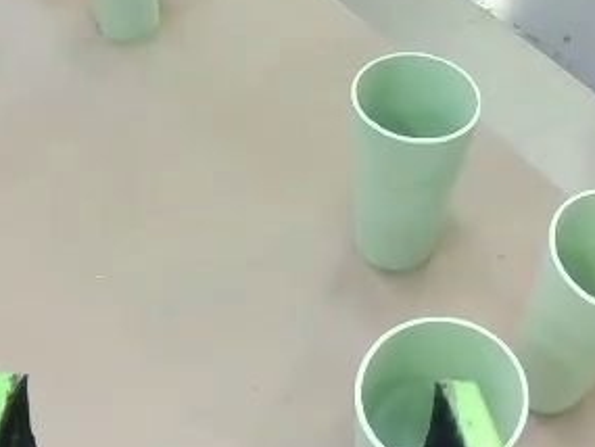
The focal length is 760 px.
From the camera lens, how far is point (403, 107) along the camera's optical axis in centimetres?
54.4

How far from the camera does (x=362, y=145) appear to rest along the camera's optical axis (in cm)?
50.2

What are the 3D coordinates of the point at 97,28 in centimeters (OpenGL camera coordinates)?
(-22.3, 22.0, -79.8)

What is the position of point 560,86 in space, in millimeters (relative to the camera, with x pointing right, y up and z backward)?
(768, 378, -2050)

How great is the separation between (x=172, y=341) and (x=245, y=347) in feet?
0.19

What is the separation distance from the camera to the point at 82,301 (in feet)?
1.91

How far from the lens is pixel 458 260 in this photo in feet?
2.00

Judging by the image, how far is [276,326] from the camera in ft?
1.88

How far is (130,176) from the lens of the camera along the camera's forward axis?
66.3 centimetres

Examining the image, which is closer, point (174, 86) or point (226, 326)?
point (226, 326)

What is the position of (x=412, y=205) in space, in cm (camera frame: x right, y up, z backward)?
(8.1, 1.2, -52.3)

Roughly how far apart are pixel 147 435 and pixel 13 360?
0.415ft

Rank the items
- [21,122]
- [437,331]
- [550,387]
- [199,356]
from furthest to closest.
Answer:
[21,122], [199,356], [550,387], [437,331]

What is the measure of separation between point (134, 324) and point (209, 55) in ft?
1.06

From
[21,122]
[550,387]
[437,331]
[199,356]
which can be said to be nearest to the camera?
[437,331]

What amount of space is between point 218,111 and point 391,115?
0.22 metres

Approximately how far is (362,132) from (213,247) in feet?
0.61

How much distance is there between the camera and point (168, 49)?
0.77 meters

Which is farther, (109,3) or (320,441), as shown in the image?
(109,3)

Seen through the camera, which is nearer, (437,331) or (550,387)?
(437,331)

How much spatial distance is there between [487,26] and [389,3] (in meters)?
0.32

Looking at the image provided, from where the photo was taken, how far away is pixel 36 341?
560 millimetres

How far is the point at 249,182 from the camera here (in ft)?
2.16
